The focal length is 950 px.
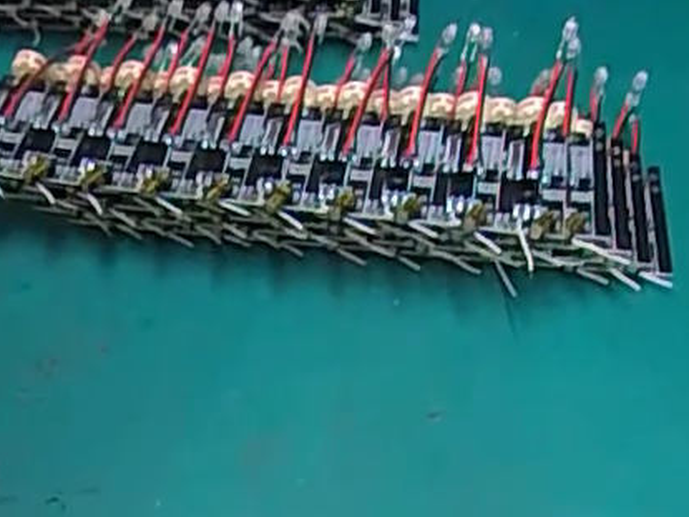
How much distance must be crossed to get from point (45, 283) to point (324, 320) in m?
0.076

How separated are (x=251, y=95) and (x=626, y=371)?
12.0 cm

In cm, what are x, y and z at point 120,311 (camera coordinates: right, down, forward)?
(-5.9, 1.4, 24.4)

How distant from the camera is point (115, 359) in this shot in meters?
0.234

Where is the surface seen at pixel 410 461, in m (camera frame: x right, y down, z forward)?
(0.015, 0.046, 0.217)

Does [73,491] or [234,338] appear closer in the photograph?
[73,491]

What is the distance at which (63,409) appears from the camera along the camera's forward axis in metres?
0.222

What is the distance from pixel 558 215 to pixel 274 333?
75 mm

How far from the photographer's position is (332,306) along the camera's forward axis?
0.809 ft

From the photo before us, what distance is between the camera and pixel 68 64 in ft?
0.861

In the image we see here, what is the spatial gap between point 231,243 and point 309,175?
0.034 meters

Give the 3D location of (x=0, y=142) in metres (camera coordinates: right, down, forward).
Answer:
(-0.091, -0.031, 0.246)

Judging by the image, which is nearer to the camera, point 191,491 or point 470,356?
point 191,491

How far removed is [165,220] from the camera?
0.251m

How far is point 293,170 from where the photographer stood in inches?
9.40

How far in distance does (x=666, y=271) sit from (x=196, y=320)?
123 millimetres

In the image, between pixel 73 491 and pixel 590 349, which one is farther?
pixel 590 349

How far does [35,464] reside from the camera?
21.0 centimetres

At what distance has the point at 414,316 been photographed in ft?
0.804

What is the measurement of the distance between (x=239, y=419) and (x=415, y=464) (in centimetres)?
4.2

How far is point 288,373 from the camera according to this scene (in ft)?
0.763
